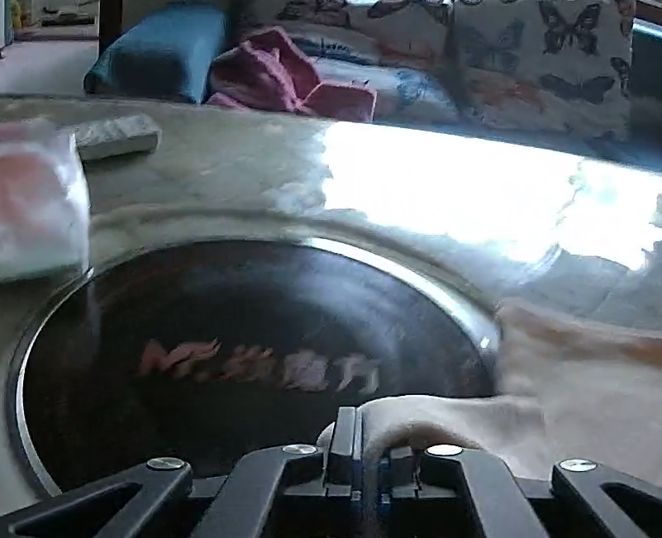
Roughly how far is the spot at pixel (27, 54) from the spot at pixel (519, 105) in the actual scene? [metres] Tell me briefly.
About 2.58 metres.
What distance is the spot at pixel (343, 213) from the camera at? [metres] Answer in a sentence.
The depth is 0.42 metres.
Quick one: depth of the spot at pixel (519, 105)? [metres] Answer in a sentence.
The spot at pixel (519, 105) sits about 1.76 metres away.
